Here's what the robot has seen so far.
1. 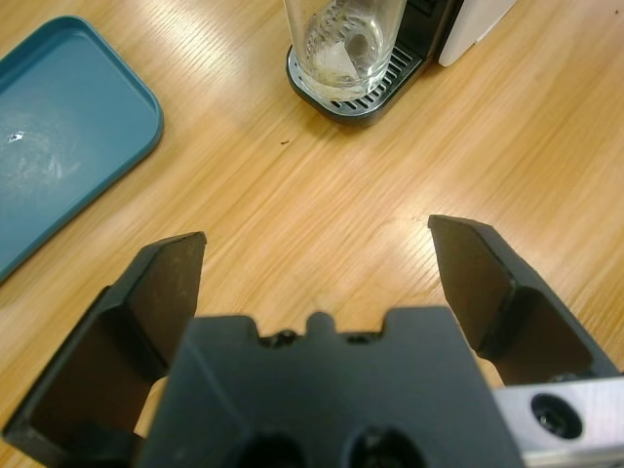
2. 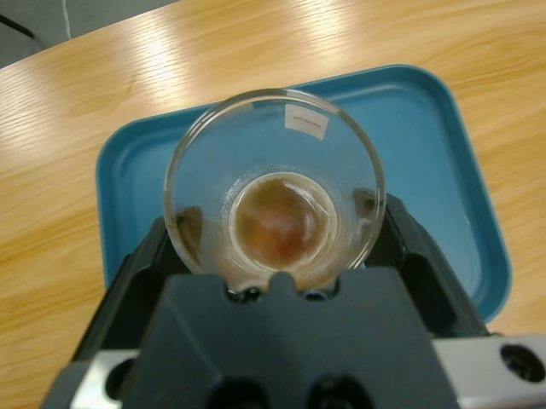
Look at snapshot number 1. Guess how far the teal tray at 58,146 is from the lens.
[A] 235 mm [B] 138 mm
A
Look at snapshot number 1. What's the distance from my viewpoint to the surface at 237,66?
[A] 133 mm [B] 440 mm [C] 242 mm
C
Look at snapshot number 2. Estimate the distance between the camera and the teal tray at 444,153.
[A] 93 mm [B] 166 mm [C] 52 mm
B
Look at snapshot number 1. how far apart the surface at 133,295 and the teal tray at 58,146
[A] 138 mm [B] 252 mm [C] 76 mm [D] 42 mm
B
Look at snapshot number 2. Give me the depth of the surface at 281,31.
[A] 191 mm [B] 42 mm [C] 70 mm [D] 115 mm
A
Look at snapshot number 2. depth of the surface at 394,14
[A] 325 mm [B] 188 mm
B
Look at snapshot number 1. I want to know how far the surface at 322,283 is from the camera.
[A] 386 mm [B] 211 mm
B
